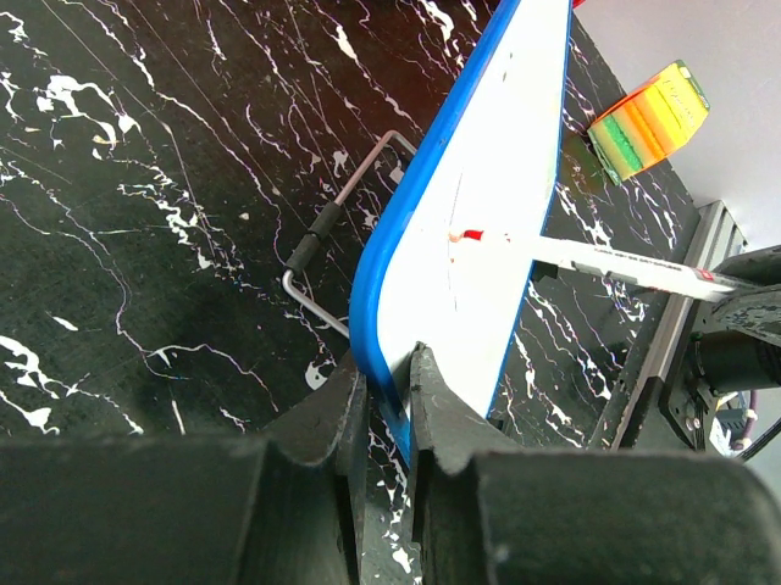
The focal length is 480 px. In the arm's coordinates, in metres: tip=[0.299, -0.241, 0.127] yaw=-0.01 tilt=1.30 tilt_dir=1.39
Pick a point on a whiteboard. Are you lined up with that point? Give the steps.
Whiteboard: at (481, 173)
Spot straight below the gripper: (386, 358)
Error right in the picture ≈ 0.032 m
Error up in the picture ≈ 0.073 m
Picture right, in the arm's axes = (cos(yaw), sin(yaw)) = (cos(-0.01), sin(-0.01)) = (1.000, -0.010)
Picture up, in the arm's axes = (-sin(yaw), cos(yaw)) = (0.010, 1.000)
Move = error right * picture right + error up * picture up = 0.032 * (1.000, -0.010) + 0.073 * (0.010, 1.000) = (0.033, 0.073) m
New position = tip + move = (0.299, -0.241) + (0.033, 0.073) = (0.332, -0.168) m
Length of the move = sqrt(0.033^2 + 0.073^2) = 0.080 m
Lined up (within 0.02 m)? 0.080 >= 0.02, so no
